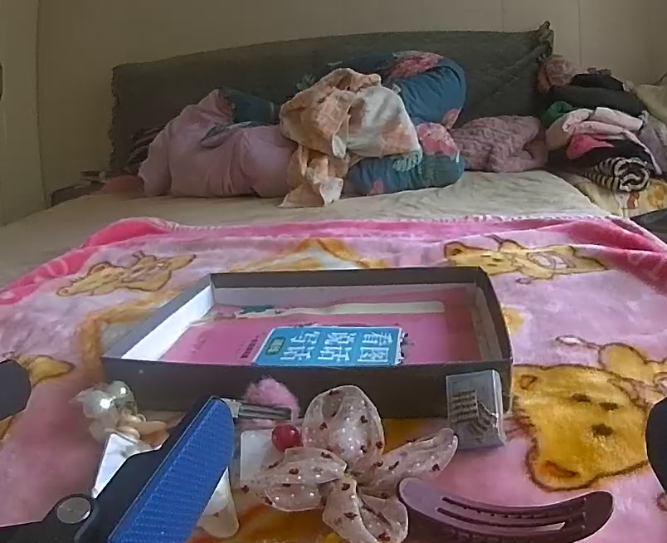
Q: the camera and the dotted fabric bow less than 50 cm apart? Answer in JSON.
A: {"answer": true}
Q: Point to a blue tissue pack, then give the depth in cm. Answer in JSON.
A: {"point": null, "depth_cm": null}
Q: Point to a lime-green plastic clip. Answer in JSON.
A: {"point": null}
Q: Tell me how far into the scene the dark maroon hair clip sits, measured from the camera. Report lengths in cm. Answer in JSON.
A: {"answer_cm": 21.4}
